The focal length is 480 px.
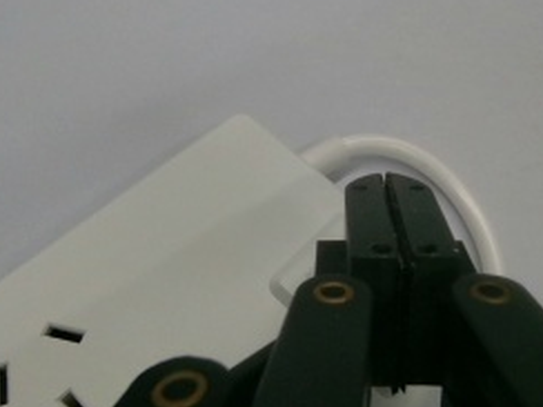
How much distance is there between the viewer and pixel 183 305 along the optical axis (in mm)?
112

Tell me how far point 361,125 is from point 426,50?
5.2 cm

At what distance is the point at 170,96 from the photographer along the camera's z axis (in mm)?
174

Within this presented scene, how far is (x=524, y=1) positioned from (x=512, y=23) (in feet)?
0.063

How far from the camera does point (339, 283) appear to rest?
0.244ft

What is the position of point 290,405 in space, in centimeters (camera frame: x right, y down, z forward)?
(0.2, 2.2, 5.3)

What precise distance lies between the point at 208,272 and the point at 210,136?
0.131 feet

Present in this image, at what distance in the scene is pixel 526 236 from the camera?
0.497ft

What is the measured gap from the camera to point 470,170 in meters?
0.164

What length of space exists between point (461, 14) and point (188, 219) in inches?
6.26

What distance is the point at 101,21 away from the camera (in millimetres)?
191

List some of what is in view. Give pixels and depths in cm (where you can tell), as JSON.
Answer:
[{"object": "white cord", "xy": [419, 159]}, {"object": "strip", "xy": [139, 288], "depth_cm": 11.4}]

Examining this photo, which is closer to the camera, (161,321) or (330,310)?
(330,310)

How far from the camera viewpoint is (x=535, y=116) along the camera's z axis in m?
0.176

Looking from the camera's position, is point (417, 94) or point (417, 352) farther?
point (417, 94)

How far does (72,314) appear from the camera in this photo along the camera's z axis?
110 millimetres

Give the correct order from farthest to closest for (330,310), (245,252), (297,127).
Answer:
(297,127), (245,252), (330,310)

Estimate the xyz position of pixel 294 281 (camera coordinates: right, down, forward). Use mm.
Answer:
(6, 18, 114)
